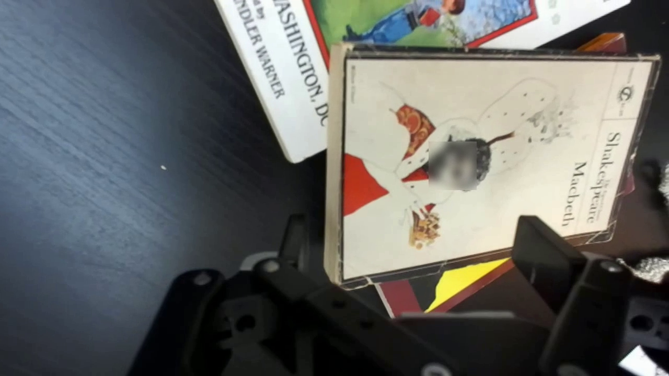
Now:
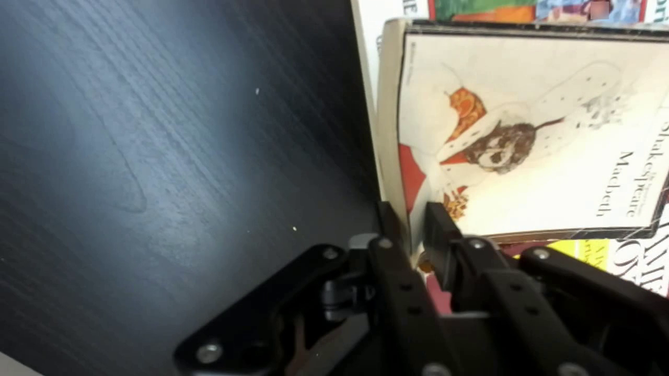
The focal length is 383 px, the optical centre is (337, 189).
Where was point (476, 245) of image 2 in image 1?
on the gripper
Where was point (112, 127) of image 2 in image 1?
out of view
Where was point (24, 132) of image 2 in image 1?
out of view
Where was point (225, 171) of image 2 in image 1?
[40, 101]
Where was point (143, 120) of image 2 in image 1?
out of view
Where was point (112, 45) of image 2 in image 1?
out of view
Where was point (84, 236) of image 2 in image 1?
out of view
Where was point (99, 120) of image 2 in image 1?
out of view
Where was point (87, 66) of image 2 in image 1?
out of view
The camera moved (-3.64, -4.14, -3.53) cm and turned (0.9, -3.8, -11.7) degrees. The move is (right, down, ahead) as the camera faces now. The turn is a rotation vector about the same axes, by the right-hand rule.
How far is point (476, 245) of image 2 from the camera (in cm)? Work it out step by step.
In image 1: it moves with the camera, so can't triangulate
Estimated depth: about 12.7 cm
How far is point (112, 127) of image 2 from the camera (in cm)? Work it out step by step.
In image 1: out of view, so can't triangulate
Estimated depth: about 16.4 cm
